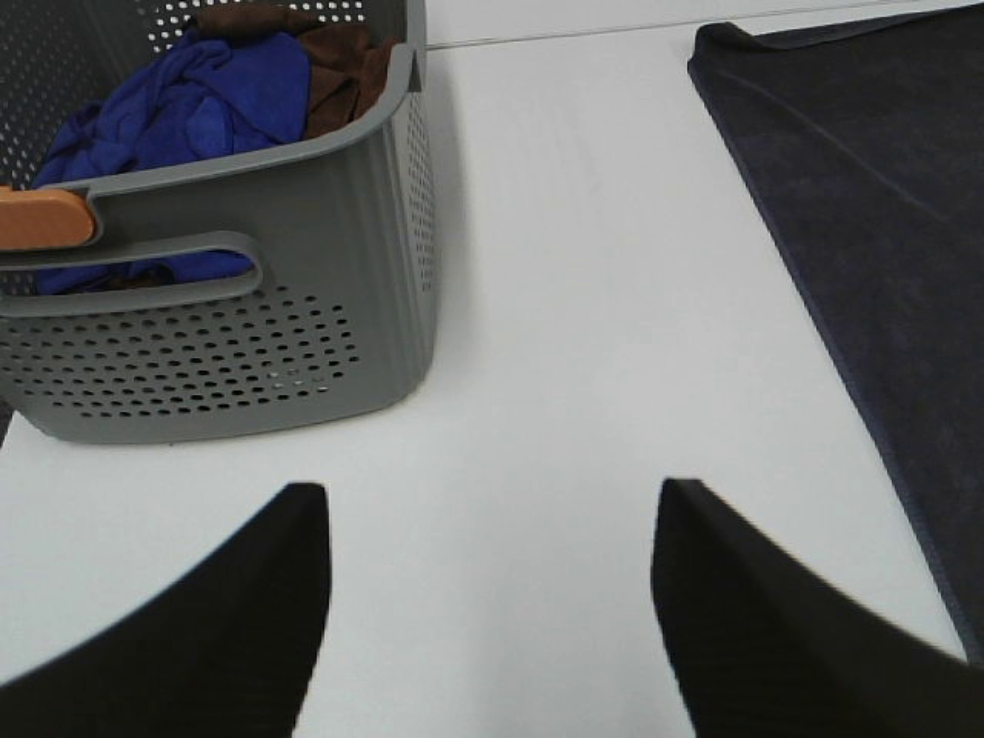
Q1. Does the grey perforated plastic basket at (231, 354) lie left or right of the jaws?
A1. I'm going with left.

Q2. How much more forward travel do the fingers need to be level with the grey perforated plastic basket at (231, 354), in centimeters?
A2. 24.1cm or so.

